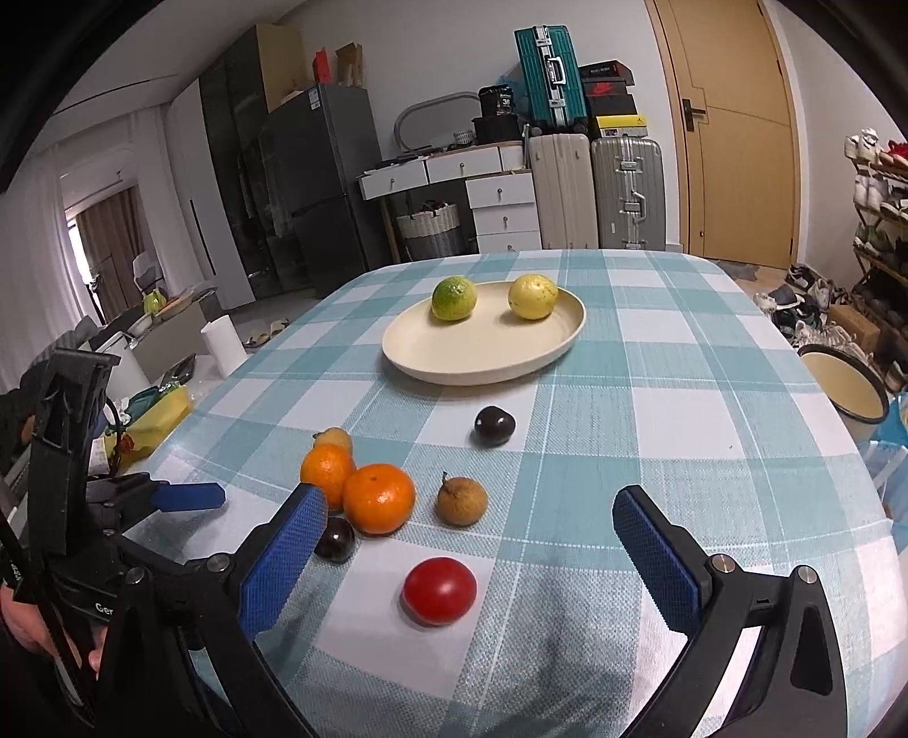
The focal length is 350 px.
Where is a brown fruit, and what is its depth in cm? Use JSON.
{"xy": [461, 503], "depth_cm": 18.0}
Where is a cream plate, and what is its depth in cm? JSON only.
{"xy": [490, 347], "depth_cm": 34.6}
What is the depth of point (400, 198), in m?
1.994
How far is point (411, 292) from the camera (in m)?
0.550
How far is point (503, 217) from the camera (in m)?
1.780
